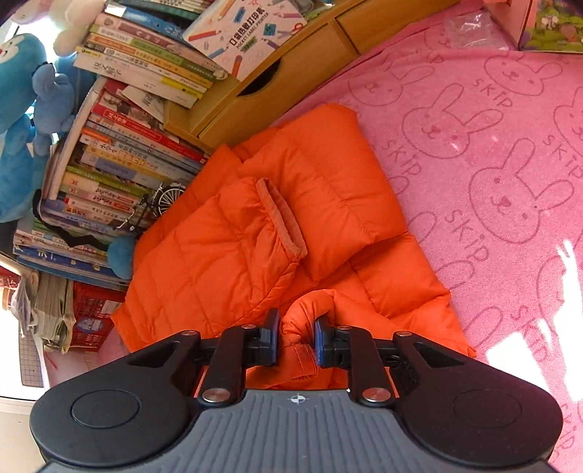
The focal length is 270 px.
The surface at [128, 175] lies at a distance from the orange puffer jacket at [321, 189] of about 14.0 in.
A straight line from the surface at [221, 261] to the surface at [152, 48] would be 11.8 in long.
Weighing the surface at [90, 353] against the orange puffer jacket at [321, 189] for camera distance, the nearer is the orange puffer jacket at [321, 189].
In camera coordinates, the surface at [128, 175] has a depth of 15.1 in.
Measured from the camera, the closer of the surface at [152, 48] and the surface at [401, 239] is the surface at [401, 239].
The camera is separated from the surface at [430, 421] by 1.8 in.
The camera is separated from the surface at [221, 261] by 9.8 in.
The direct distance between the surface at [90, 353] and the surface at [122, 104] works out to 29.4 in.
